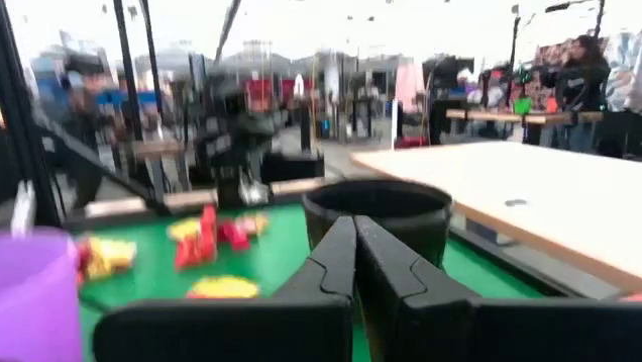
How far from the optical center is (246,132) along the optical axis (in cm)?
55.1

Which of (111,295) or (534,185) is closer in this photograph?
(111,295)

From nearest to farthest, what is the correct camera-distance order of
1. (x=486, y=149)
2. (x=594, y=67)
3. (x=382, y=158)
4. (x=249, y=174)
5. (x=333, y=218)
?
(x=333, y=218)
(x=249, y=174)
(x=382, y=158)
(x=486, y=149)
(x=594, y=67)

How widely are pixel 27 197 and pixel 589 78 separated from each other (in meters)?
3.562

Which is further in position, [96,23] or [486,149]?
[96,23]

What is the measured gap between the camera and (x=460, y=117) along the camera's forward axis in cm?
360.8

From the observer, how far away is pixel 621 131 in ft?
8.591

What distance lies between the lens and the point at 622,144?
2635 mm

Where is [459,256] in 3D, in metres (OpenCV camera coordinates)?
(0.218, 0.118, 0.514)

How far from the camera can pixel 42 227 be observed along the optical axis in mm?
640

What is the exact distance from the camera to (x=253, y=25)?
14.333ft

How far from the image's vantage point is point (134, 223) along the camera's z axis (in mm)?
685

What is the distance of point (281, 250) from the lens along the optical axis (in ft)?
1.802

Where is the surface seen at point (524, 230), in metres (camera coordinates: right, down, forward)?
(0.341, 0.082, 0.547)

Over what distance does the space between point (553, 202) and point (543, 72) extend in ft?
9.590

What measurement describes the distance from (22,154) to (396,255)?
78.4cm

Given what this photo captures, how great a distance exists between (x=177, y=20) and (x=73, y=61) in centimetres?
126.2
